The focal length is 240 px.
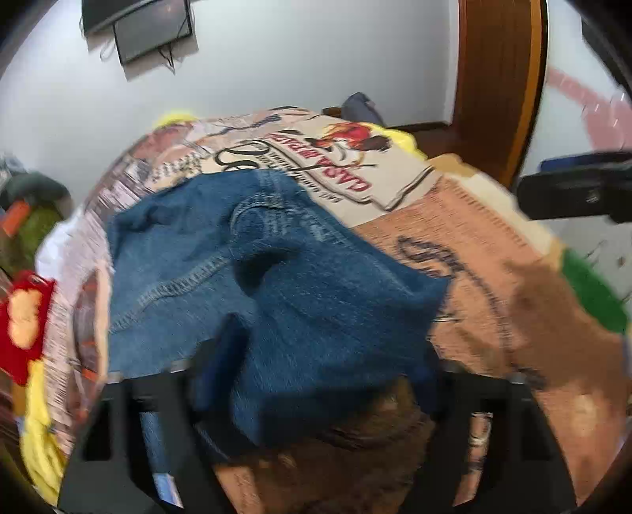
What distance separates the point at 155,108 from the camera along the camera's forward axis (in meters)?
0.94

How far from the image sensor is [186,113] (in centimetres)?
105.6

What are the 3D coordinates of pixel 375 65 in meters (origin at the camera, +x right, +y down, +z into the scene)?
(0.399, -1.289, 1.253)

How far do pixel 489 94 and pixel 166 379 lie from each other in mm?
2157

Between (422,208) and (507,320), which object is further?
(422,208)

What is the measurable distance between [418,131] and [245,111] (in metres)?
1.43

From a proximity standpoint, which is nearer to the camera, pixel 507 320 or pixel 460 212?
pixel 507 320

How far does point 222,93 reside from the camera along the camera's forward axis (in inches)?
42.20

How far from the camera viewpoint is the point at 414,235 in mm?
265

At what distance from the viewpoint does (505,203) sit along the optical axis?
0.29 meters

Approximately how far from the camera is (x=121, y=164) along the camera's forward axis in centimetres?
48.0

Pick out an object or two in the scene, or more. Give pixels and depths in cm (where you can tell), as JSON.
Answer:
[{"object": "wall screen", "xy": [150, 28]}, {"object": "printed bedspread", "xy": [466, 245], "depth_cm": 24.6}]

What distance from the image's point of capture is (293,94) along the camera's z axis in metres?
1.25

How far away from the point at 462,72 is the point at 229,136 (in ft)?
6.63

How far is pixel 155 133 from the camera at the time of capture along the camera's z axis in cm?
52.0

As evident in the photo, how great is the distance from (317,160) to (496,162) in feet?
6.06

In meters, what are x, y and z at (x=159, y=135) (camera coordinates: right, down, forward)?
(-0.438, -0.332, 0.512)

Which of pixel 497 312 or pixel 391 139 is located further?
pixel 391 139
